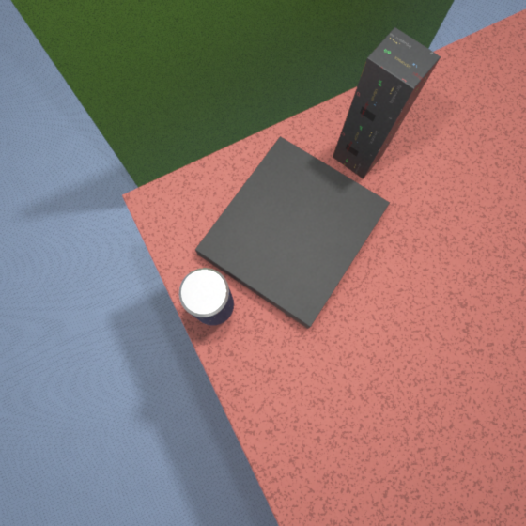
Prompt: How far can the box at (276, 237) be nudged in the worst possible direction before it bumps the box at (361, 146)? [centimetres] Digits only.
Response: 2.8

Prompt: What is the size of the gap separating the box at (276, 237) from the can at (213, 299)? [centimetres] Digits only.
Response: 2.0

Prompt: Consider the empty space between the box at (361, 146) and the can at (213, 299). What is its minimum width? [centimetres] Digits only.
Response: 29.9

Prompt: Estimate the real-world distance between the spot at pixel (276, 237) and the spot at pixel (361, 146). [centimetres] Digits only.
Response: 19.4

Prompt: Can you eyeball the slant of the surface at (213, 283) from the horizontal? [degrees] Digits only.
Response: 0

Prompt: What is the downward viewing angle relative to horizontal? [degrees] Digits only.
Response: 76

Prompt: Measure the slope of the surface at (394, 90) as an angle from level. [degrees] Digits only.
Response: 90

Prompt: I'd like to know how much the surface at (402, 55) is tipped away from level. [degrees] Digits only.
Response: 0

